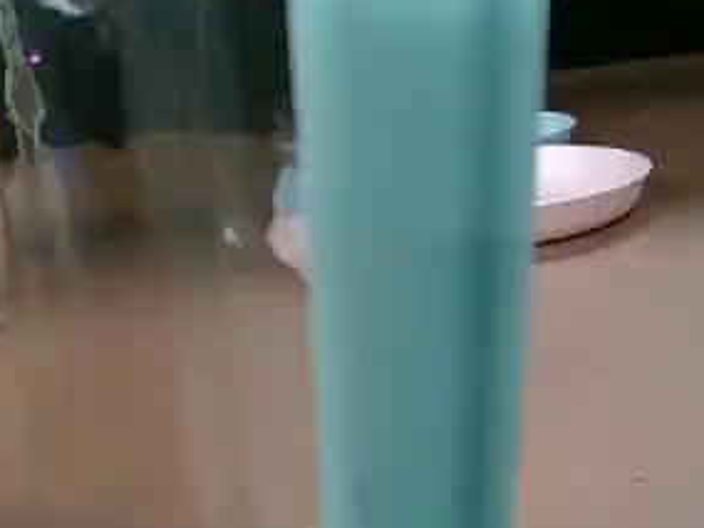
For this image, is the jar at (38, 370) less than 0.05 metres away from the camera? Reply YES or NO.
NO.
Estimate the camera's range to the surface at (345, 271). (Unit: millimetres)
About 77 millimetres.
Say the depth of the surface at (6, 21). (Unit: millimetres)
About 85 millimetres.
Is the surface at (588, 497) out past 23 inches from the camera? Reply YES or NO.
NO.
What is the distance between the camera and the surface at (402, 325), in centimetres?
About 8.1 centimetres.
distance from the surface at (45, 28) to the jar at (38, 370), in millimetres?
About 38 millimetres.
